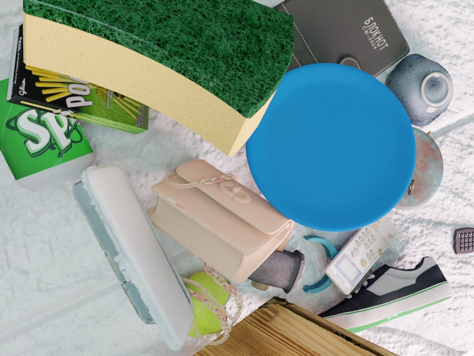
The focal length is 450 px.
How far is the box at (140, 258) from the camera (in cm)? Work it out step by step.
Edges: (87, 168), (182, 348)
Actual span across the line of sight ≈ 23.2 cm
Apparent span = sqrt((182 - 87)^2 + (348 - 168)^2) = 204 px
Distance = focal length * actual span / apparent span = 450 * 23.2 / 204 = 51.2 cm
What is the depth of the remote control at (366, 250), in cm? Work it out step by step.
Edges: (389, 218), (335, 285)
Actual span across the line of sight ≈ 12.9 cm
Apparent span = sqrt((389 - 335)^2 + (285 - 218)^2) = 86 px
Distance = focal length * actual span / apparent span = 450 * 12.9 / 86 = 67.5 cm
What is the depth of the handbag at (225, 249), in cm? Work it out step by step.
Edges: (196, 159), (264, 289)
Actual span across the line of sight ≈ 19.2 cm
Apparent span = sqrt((264 - 196)^2 + (289 - 159)^2) = 147 px
Distance = focal length * actual span / apparent span = 450 * 19.2 / 147 = 58.8 cm
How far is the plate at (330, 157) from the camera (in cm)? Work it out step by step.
Edges: (245, 147), (415, 147)
Actual span across the line of sight ≈ 22.2 cm
Apparent span = 415 - 245 = 170 px
Distance = focal length * actual span / apparent span = 450 * 22.2 / 170 = 58.8 cm
